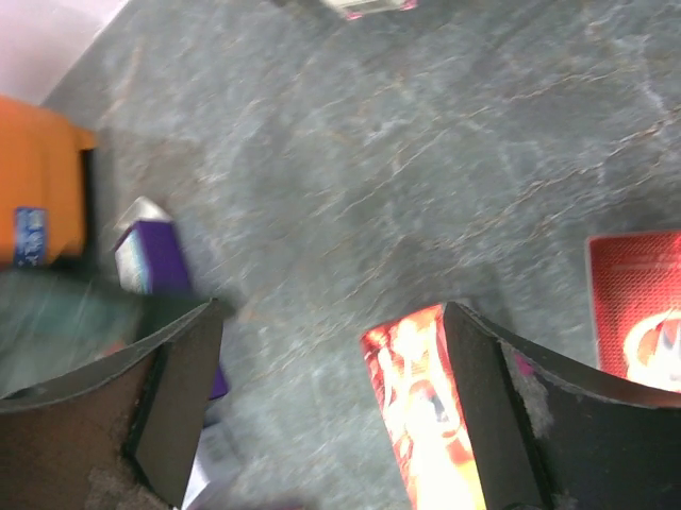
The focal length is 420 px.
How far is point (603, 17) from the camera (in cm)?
20.4
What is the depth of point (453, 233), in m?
0.247
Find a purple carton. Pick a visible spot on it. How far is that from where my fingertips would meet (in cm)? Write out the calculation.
Where the fingertips would meet: pixel (333, 314), depth ≈ 14.9 cm
Purple carton: pixel (150, 260), depth ≈ 38.5 cm
Ahead = object depth - fingertip depth = 38.5 - 14.9 = 23.6 cm
Right of the fingertips ≈ -17.3 cm
Down from the fingertips ≈ -1.6 cm
Total distance = √(ahead² + right² + down²) = √(23.6² + (-17.3)² + (-1.6)²) = 29.3 cm
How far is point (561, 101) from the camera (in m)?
0.214
